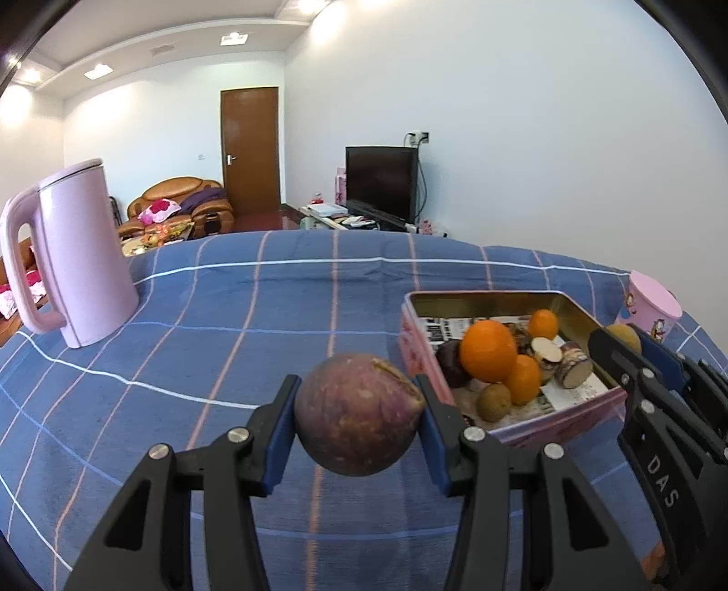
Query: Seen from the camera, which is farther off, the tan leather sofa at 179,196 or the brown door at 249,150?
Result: The brown door.
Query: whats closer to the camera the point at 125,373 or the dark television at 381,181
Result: The point at 125,373.
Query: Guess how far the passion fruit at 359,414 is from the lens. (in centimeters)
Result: 8.3 cm.
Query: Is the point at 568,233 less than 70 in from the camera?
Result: Yes.
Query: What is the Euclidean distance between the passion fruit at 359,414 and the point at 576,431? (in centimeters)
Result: 18.0 cm.
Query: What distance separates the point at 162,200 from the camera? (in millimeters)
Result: 2602 mm.
